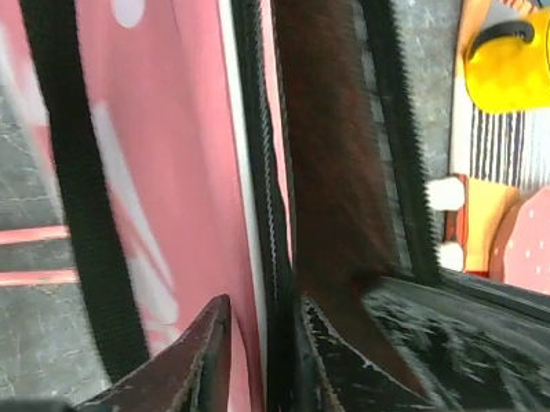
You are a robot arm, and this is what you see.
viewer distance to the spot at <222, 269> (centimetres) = 13.4
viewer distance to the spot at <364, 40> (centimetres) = 13.0
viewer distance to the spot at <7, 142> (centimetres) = 29.1
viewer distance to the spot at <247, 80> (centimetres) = 11.9
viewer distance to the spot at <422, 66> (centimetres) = 50.2
